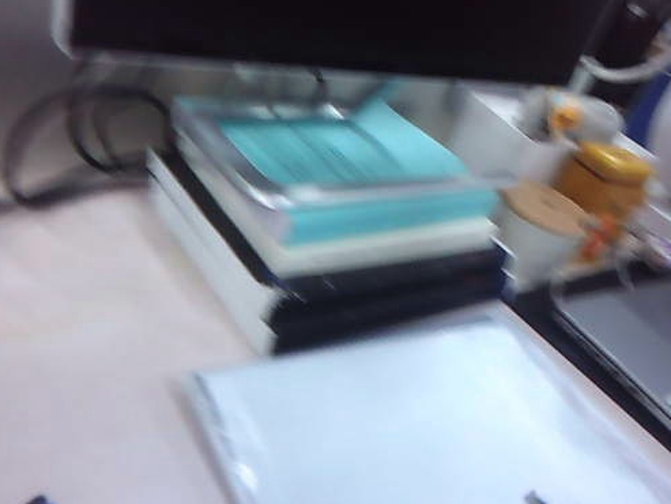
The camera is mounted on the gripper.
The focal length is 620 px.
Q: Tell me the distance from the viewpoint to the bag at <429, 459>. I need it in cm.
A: 42.2 cm
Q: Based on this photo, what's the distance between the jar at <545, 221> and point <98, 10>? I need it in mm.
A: 457 mm
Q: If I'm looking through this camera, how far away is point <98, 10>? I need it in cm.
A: 33.6 cm
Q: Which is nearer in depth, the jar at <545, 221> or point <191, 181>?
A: point <191, 181>
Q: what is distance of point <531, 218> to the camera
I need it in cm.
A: 62.5 cm
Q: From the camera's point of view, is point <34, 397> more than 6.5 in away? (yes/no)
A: yes
